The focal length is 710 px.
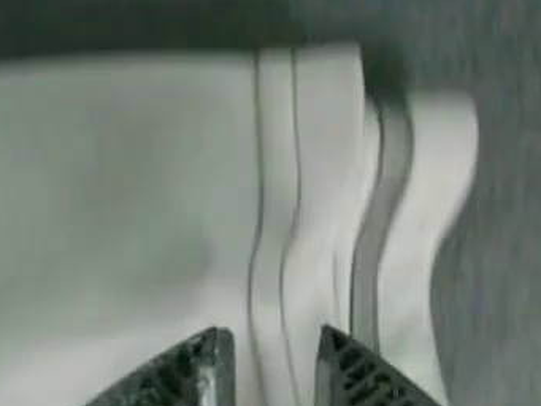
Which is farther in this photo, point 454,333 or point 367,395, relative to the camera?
point 454,333

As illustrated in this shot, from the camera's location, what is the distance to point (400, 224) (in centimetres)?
14.8

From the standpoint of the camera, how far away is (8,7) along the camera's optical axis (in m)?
0.154

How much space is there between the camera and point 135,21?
6.09 inches

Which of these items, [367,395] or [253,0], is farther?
[253,0]

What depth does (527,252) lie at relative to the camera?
160 mm

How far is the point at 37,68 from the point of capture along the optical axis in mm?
153

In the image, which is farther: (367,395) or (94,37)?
(94,37)

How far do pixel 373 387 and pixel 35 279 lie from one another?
78 mm

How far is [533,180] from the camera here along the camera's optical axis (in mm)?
158

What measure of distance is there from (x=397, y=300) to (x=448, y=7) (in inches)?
2.49

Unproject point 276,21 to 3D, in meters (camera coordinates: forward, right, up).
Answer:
(0.154, 0.001, 0.039)

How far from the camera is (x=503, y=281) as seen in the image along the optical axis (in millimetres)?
161

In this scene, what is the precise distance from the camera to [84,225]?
0.150 metres

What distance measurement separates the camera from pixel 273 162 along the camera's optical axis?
5.80 inches

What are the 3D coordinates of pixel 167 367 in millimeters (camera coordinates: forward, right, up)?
(117, -17, -27)

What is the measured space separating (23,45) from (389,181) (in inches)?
3.25

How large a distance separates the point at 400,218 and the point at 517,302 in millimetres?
38

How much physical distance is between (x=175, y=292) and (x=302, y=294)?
0.027 m

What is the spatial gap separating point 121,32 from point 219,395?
0.080 m

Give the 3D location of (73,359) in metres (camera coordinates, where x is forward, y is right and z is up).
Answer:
(0.151, -0.042, -0.033)
